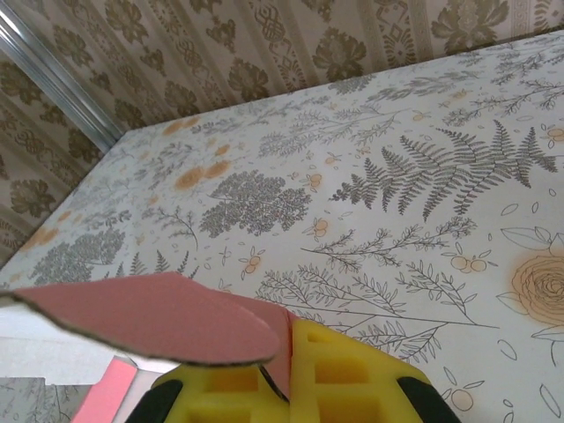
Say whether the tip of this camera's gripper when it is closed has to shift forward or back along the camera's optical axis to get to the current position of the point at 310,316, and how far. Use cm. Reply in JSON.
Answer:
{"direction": "forward", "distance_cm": 13.4}

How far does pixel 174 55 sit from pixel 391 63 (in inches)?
12.25

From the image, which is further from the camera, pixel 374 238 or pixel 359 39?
pixel 359 39

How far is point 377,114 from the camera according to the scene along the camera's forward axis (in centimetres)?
34.7

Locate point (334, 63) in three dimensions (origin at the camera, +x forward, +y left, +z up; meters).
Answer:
(0.432, -0.063, 0.186)

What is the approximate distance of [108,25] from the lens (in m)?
0.504

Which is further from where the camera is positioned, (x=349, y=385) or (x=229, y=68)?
(x=229, y=68)

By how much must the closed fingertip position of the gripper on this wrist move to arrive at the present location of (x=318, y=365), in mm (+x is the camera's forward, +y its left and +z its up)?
(-22, -6, 4)

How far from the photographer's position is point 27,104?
58.5 centimetres

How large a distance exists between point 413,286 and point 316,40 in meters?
0.329

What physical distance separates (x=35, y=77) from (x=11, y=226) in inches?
10.12

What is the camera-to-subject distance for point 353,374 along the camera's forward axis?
0.071 metres

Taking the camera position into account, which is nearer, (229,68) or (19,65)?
(229,68)

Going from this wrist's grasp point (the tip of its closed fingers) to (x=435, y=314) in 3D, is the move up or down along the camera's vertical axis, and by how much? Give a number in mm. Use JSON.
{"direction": "down", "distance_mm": 23}

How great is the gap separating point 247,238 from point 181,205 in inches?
4.84

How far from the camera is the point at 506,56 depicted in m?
0.321

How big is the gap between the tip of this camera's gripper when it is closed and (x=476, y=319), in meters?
0.138

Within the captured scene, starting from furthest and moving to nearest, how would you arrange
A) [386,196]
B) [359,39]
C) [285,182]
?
[359,39], [285,182], [386,196]

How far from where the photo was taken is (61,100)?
0.620 meters

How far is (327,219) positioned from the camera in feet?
0.917

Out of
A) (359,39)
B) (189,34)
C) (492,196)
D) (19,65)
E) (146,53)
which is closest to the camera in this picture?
(492,196)

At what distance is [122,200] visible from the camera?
0.464 meters

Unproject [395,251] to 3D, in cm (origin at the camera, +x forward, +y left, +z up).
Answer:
(23.3, -7.5, -2.7)

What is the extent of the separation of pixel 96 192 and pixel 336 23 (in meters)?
0.415

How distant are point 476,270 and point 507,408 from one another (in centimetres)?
7.3

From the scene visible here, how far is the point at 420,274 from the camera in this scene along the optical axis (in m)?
0.214

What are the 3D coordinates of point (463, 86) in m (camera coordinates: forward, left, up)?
(0.318, -0.168, 0.116)
